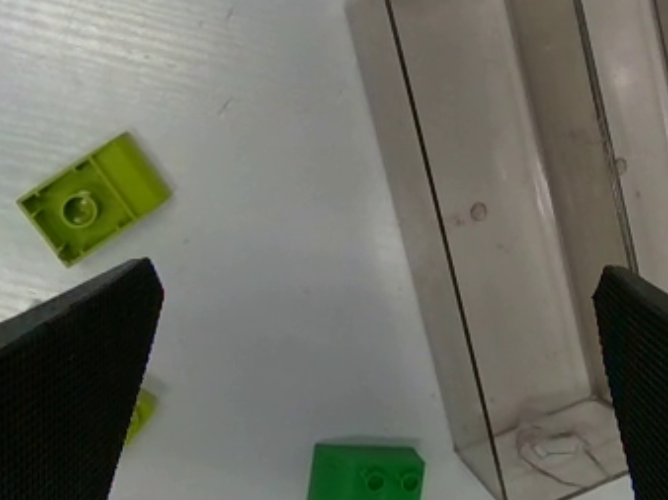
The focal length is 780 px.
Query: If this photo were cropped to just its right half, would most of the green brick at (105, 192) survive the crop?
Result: no
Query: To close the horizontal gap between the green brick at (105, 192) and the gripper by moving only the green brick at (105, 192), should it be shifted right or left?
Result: right
